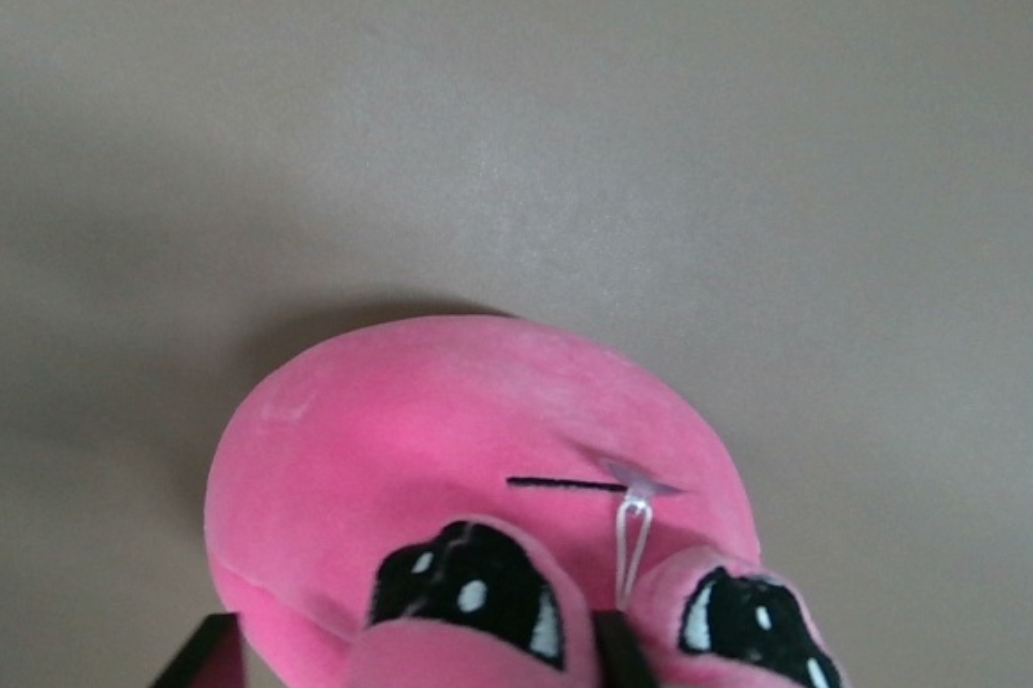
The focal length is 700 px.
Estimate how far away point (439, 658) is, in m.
0.119
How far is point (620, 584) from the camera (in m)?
0.159
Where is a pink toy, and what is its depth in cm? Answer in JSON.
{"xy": [441, 489], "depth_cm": 16.5}
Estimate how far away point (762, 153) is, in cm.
28.2
